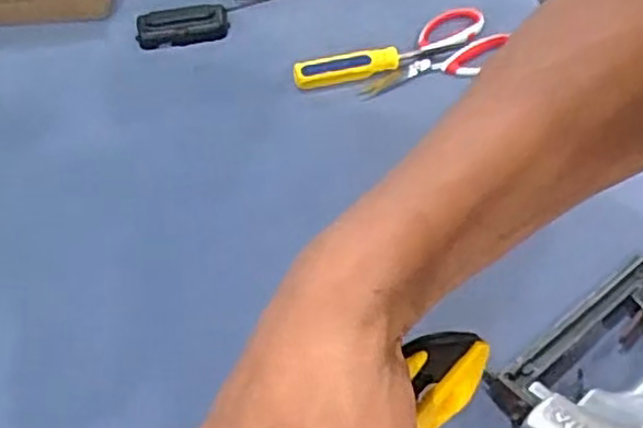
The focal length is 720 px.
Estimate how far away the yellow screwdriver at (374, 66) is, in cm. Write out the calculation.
Edge pixels: (293, 78), (455, 49)
True size parallel to the image plane ≈ 17.9 cm
Size in the image = sqrt((455 - 293)^2 + (78 - 49)^2) = 165 px
Depth = focal length * true size / size in the image = 720 * 17.9 / 165 = 78.1 cm
